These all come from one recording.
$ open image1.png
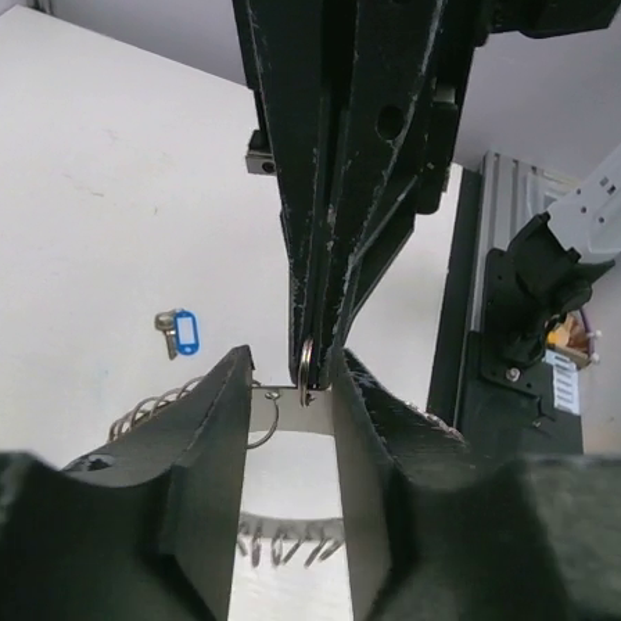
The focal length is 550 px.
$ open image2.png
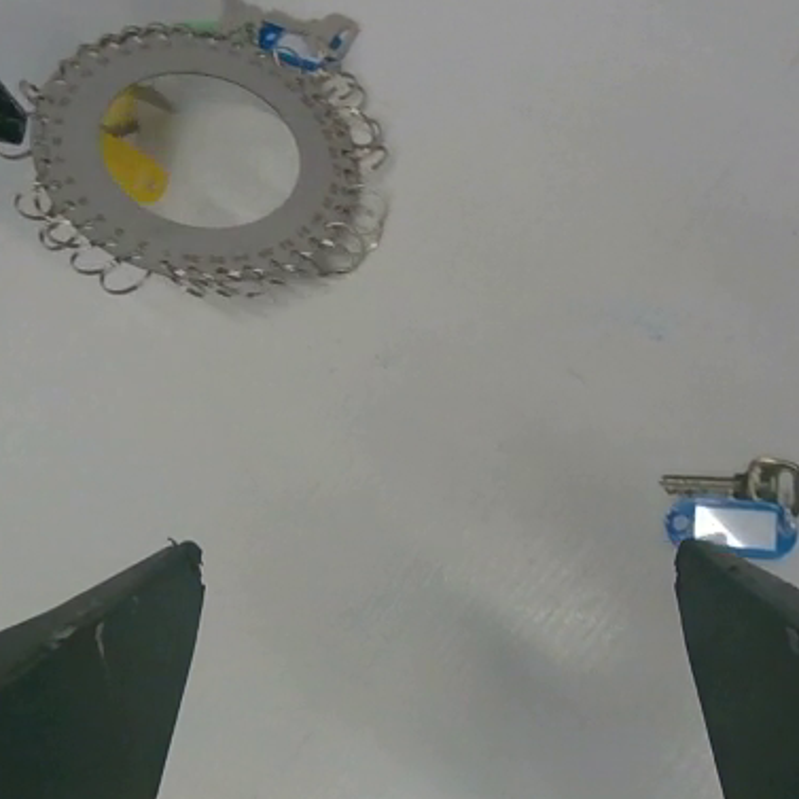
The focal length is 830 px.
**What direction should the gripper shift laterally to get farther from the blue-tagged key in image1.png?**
right

